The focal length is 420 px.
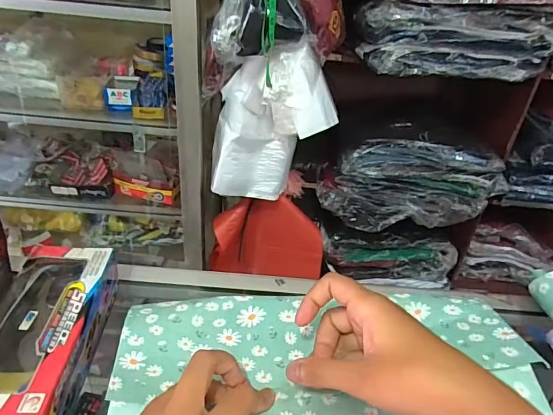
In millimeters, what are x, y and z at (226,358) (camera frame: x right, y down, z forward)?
(-33, 100, 276)

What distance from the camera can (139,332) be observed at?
1.068 ft

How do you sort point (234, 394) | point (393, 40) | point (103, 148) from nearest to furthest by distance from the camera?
point (234, 394), point (393, 40), point (103, 148)

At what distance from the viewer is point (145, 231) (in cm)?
120.6

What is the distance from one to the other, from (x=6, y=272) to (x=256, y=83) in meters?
0.557

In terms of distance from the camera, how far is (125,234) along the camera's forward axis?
1199 mm

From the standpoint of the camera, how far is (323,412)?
0.935 feet

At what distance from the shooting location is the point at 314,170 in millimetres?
1046

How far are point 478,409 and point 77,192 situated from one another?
0.989m

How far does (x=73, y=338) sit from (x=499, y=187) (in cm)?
93.3

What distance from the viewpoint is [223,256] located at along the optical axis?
1.064 metres

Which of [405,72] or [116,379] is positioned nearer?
[116,379]

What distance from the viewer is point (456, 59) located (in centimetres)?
82.1

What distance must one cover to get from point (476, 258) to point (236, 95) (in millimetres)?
832

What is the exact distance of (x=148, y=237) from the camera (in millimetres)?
1189

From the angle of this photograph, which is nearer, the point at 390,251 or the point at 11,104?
the point at 11,104

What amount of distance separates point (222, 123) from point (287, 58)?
20.3 cm

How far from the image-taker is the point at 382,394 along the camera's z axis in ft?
0.753

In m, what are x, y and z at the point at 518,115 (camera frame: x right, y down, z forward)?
(0.533, -0.203, 0.920)

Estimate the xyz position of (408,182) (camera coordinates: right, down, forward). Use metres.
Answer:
(0.301, -0.058, 0.957)

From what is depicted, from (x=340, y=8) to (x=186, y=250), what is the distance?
0.626m

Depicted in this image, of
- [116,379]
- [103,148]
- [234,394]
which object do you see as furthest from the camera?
[103,148]

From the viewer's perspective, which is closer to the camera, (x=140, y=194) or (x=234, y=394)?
(x=234, y=394)
